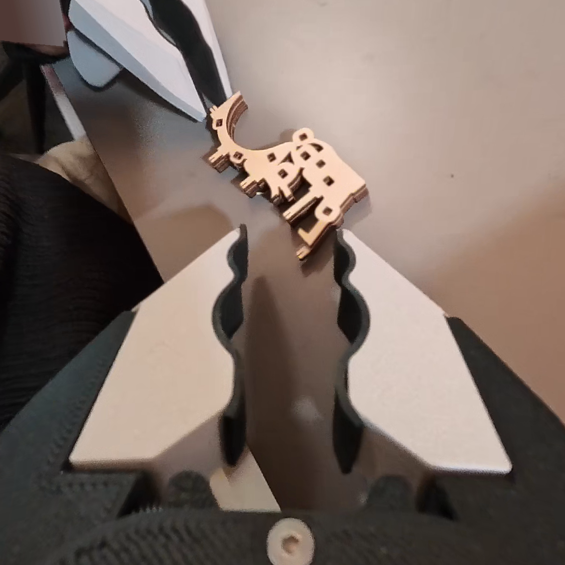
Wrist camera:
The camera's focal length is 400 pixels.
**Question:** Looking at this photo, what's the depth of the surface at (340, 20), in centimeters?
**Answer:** approx. 19 cm

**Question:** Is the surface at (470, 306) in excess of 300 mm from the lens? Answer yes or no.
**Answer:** no

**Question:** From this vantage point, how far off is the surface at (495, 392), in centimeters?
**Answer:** approx. 7 cm

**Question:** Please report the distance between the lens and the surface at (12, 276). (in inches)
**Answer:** approx. 8 in

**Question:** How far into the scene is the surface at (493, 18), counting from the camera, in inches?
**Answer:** approx. 7 in

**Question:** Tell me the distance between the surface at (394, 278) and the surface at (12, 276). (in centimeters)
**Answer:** approx. 18 cm

